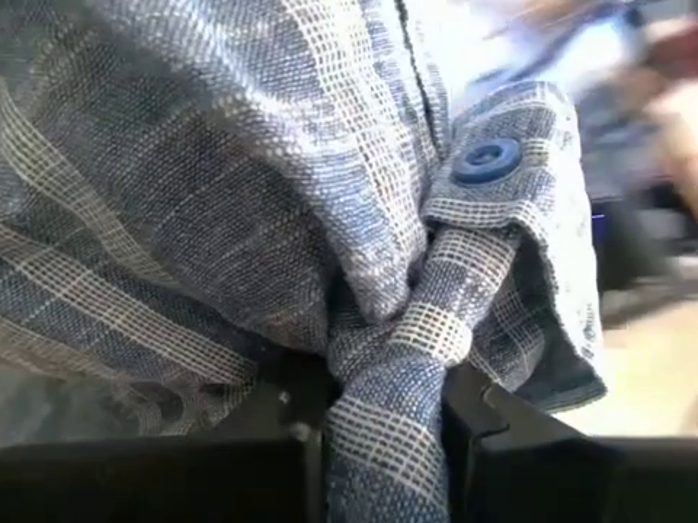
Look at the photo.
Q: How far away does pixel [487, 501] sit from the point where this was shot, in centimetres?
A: 5.6
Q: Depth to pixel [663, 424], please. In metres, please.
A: 2.618
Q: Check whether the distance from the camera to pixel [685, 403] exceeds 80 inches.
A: yep
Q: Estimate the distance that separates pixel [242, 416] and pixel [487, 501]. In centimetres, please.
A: 3.3
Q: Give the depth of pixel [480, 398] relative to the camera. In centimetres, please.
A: 7.0
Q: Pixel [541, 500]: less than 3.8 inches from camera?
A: yep
